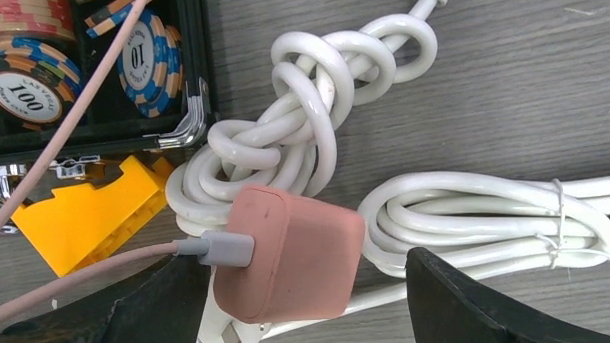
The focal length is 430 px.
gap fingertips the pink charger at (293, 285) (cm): 1.6
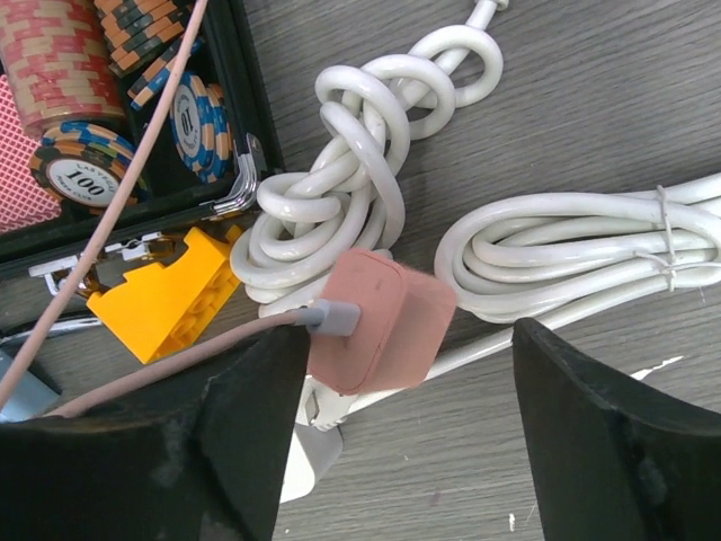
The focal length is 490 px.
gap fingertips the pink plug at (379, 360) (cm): 1.6
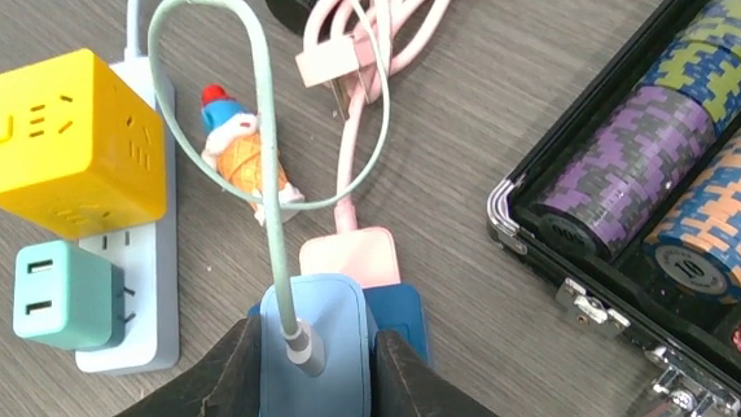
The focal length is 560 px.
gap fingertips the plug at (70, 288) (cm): 13.2
